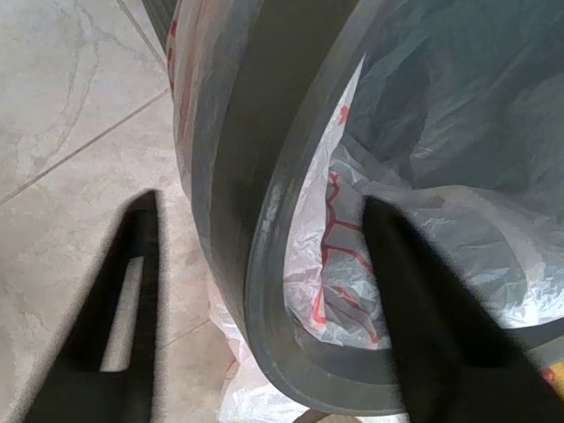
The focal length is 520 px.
**Question:** Find the difference in distance from the camera, the spot at x=122, y=62 versus the spot at x=348, y=396.
**Answer:** 180 mm

**Question:** Which is nearer to the camera, would you say: the spot at x=383, y=237 or the spot at x=185, y=231?
**Answer:** the spot at x=383, y=237

**Question:** Of the spot at x=14, y=254 and the spot at x=14, y=147, which has the smaller depth?
**Answer:** the spot at x=14, y=147

